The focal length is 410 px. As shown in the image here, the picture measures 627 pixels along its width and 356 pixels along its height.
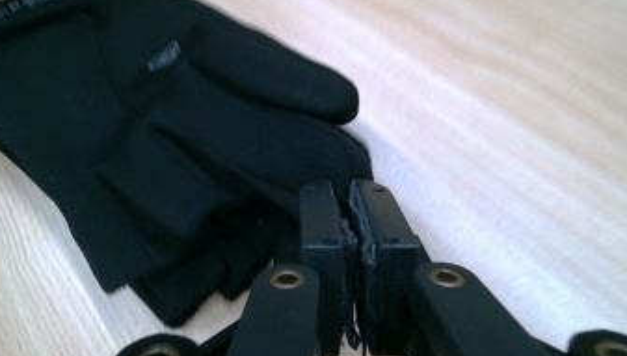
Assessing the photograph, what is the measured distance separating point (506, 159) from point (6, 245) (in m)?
0.199

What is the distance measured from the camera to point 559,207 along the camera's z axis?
0.148 metres

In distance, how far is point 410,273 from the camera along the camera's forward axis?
0.248 feet

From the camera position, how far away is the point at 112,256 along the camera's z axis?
0.127m

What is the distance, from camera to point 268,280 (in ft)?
0.227

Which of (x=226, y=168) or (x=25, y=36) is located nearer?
(x=226, y=168)

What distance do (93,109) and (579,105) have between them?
7.73 inches

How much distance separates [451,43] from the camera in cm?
18.5

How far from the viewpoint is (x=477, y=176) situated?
0.155m

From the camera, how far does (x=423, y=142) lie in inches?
6.44

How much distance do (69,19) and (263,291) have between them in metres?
0.180

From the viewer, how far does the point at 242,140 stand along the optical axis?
0.138 metres

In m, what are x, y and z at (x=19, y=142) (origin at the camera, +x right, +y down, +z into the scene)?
(-0.117, -0.014, 0.157)

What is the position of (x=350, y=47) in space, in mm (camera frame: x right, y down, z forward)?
(17, -60, 189)

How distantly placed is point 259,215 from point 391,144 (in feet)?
0.200

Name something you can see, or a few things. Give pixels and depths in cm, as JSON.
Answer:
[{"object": "glove", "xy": [192, 148], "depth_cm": 14.5}]

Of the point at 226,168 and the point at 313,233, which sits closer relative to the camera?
the point at 313,233
